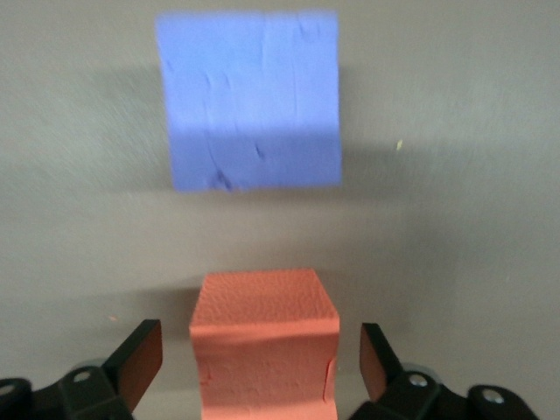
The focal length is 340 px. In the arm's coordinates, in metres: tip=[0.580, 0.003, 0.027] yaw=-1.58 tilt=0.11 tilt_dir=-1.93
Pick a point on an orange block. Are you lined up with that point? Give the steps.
Orange block: at (265, 327)
Spot straight below the gripper: (261, 341)
Offset right in the picture ≈ 0.001 m
Offset up in the picture ≈ 0.021 m
Picture right, in the arm's axes = (cos(yaw), sin(yaw)) = (cos(-1.58), sin(-1.58)) = (-0.009, -1.000)
Picture up, in the arm's axes = (-sin(yaw), cos(yaw)) = (1.000, -0.009)
Move = offset right * picture right + offset up * picture up = 0.001 * (-0.009, -1.000) + 0.021 * (1.000, -0.009) = (0.021, -0.001) m
Target = tip + move = (0.580, 0.003) + (0.021, -0.001) = (0.601, 0.002) m
Length of the move = sqrt(0.021^2 + (-0.001)^2) = 0.021 m
Lined up (within 0.02 m)? 0.021 >= 0.02, so no
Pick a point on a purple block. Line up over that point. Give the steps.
Purple block: at (251, 76)
Spot straight below the gripper: (261, 341)
Offset right in the picture ≈ -0.003 m
Offset up in the picture ≈ 0.115 m
Picture right, in the arm's axes = (cos(yaw), sin(yaw)) = (cos(-1.58), sin(-1.58)) = (-0.009, -1.000)
Picture up, in the arm's axes = (-sin(yaw), cos(yaw)) = (1.000, -0.009)
Move = offset right * picture right + offset up * picture up = -0.003 * (-0.009, -1.000) + 0.115 * (1.000, -0.009) = (0.115, 0.002) m
Target = tip + move = (0.580, 0.003) + (0.115, 0.002) = (0.695, 0.005) m
Length of the move = sqrt(0.115^2 + 0.002^2) = 0.115 m
Lined up before moving (within 0.02 m)? 0.115 >= 0.02, so no
